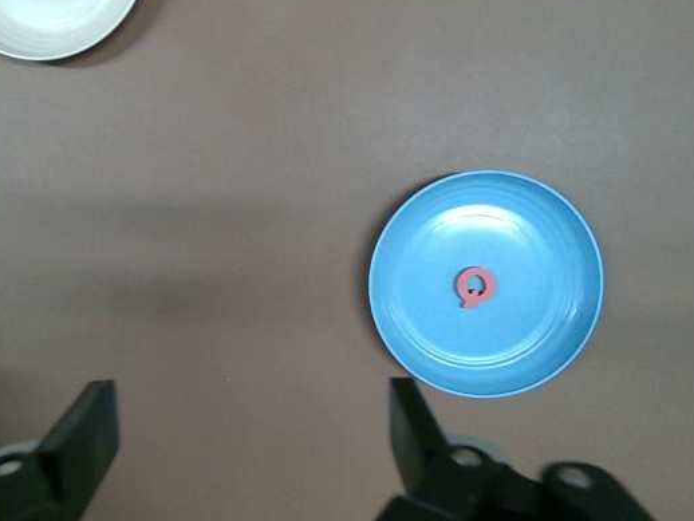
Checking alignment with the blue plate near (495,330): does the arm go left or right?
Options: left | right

right

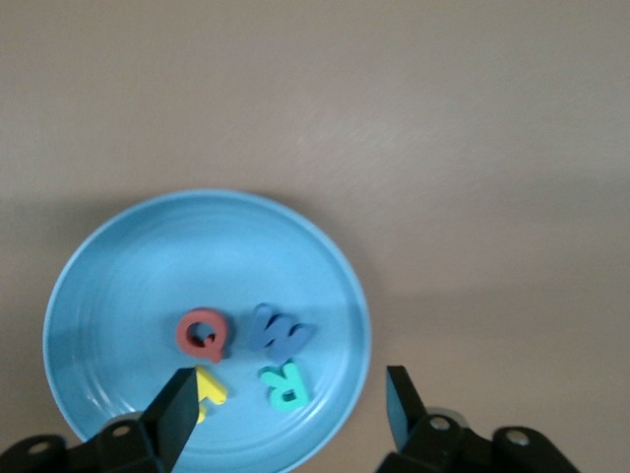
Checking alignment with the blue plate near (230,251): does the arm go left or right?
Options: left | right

left

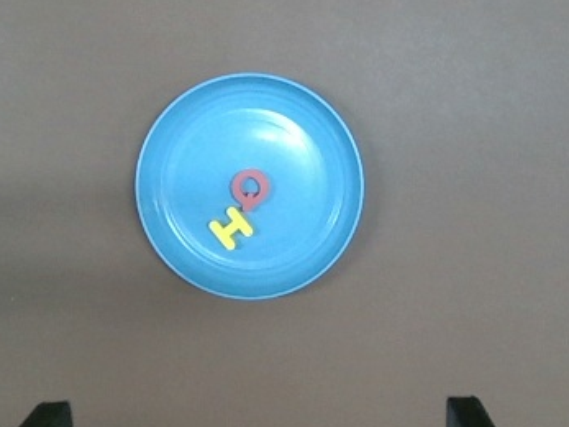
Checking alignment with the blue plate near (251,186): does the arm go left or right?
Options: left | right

left

